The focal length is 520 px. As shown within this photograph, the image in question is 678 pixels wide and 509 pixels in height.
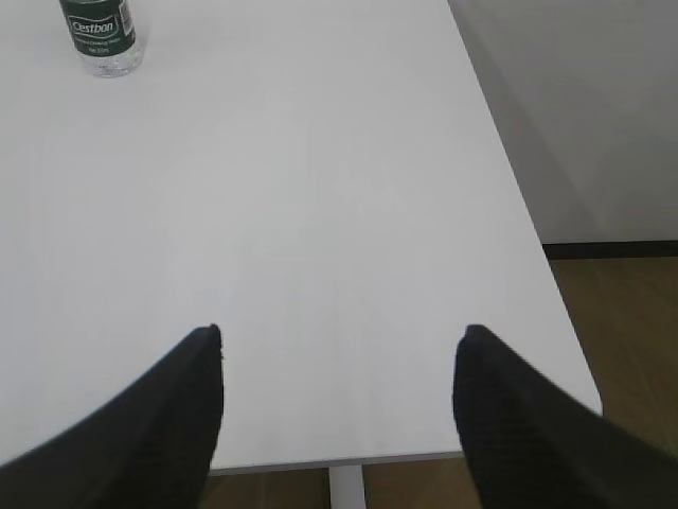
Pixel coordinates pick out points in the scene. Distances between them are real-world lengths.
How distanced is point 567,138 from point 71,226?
831 millimetres

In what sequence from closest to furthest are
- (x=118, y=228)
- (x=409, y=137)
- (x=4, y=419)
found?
(x=4, y=419) → (x=118, y=228) → (x=409, y=137)

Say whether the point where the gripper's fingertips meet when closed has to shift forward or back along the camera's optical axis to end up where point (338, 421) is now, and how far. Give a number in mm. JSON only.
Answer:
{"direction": "forward", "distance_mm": 211}

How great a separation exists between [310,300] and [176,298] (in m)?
0.096

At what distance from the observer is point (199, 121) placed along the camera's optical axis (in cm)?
48.4

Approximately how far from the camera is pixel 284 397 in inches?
13.32

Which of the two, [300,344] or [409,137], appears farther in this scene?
[409,137]

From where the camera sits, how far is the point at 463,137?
498 millimetres

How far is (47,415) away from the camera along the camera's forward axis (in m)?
0.320

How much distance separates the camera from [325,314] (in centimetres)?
37.6

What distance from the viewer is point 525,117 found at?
35.25 inches

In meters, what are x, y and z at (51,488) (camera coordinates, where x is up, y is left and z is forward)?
(-0.030, 0.034, 0.062)

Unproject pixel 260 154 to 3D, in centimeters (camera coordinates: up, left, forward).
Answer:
(7.2, 7.3, 46.5)

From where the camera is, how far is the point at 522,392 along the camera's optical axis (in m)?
0.087

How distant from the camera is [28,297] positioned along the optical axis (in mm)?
365

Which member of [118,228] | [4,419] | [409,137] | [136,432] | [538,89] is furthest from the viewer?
[538,89]

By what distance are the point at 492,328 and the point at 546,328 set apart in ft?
0.133

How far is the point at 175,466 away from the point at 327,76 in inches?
19.43

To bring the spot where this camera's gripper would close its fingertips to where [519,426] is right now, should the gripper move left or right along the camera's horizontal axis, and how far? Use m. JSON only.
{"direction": "right", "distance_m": 0.030}

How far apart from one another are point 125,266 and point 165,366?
31.6 centimetres

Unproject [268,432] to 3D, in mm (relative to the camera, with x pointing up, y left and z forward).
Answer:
(-123, 45, 325)

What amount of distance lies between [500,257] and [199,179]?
25.7cm

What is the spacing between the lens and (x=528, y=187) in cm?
104.7

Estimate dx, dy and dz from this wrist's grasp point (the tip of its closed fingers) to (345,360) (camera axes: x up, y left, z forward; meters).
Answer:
(-0.060, -0.004, 0.235)

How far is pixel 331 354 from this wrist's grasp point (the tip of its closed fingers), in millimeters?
243

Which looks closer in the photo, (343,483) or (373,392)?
(373,392)

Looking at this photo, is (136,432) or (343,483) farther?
(343,483)
